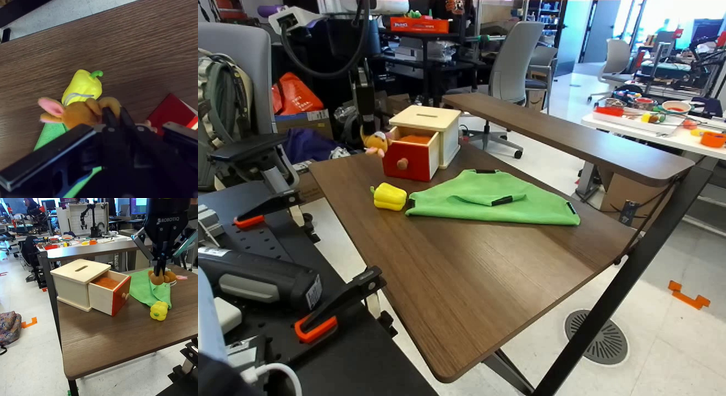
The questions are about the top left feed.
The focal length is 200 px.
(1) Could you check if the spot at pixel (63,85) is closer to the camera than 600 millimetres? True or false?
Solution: True.
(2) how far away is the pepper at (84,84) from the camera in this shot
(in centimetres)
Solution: Roughly 27.8 centimetres.
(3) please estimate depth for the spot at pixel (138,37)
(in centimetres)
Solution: Roughly 28.8 centimetres.
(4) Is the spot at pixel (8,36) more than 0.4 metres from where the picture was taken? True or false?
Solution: True.
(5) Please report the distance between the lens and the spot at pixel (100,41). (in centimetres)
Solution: Roughly 28.9 centimetres.
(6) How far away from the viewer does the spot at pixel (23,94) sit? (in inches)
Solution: Roughly 12.4 inches.
